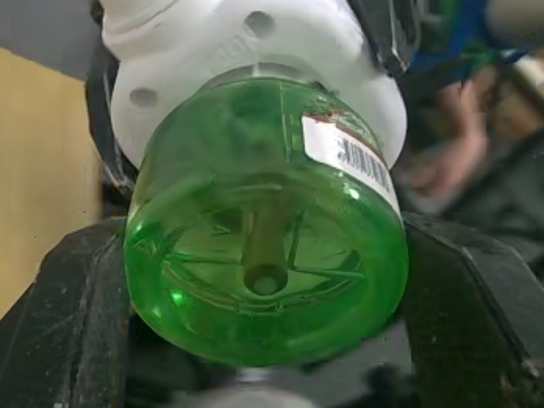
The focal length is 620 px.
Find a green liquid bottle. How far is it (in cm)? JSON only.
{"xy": [268, 258], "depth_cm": 9.1}
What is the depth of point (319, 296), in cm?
9.3
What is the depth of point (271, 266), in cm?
9.1
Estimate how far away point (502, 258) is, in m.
0.075
